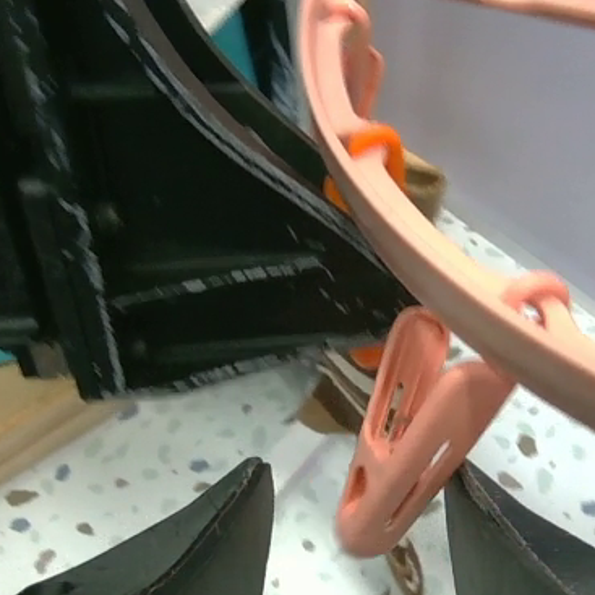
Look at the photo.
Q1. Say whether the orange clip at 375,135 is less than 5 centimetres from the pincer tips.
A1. no

